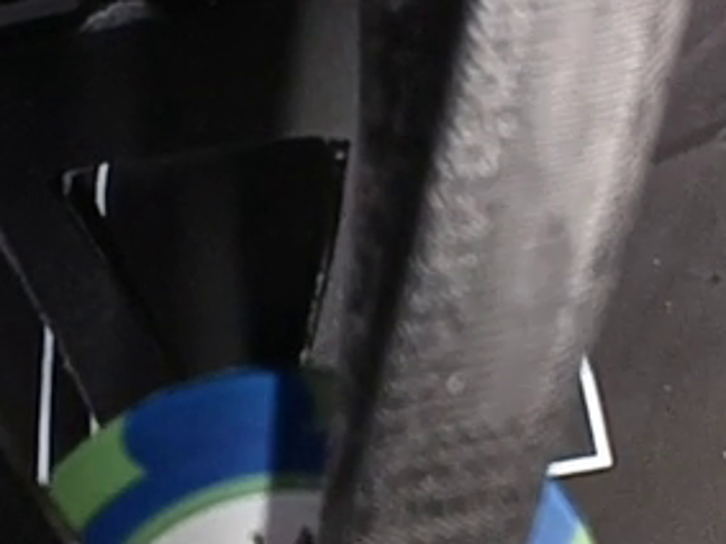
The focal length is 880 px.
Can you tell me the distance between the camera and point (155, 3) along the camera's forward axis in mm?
84

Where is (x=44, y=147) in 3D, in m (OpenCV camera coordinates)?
(-0.033, -0.013, 0.086)

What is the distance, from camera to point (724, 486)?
109mm

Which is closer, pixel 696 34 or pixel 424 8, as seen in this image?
pixel 424 8

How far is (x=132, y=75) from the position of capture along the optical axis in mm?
86

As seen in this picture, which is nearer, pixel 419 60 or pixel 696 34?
pixel 419 60

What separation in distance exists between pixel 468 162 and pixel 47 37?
0.207 ft

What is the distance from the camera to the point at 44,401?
0.120 m

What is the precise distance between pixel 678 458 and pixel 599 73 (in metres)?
0.090

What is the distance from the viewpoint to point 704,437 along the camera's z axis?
0.370 feet

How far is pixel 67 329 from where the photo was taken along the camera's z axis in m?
0.089

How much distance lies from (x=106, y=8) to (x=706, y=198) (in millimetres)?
94

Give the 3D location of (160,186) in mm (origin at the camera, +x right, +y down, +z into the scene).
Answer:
(-32, -14, 136)

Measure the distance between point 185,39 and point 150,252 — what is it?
5.3 centimetres

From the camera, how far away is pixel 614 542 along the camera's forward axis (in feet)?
0.353

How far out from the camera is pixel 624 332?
0.396ft

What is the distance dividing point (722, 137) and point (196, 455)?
4.45 inches

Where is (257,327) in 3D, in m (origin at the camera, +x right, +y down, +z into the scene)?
(-0.015, 0.008, 0.125)

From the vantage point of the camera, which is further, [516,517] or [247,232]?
[247,232]

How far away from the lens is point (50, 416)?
0.390 ft

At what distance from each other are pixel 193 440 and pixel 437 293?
0.021 meters
